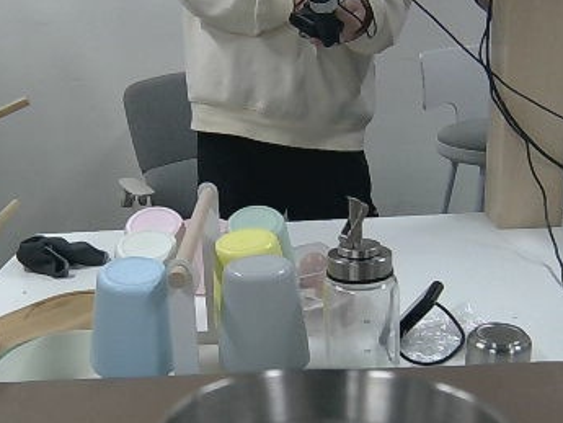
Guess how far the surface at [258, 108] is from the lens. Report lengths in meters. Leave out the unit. 1.505
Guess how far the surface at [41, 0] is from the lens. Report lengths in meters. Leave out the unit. 2.240
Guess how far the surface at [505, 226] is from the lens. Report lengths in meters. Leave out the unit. 1.136
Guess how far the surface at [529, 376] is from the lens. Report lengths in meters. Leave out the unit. 0.515
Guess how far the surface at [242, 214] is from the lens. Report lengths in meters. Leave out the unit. 0.711
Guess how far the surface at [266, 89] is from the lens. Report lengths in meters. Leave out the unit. 1.493
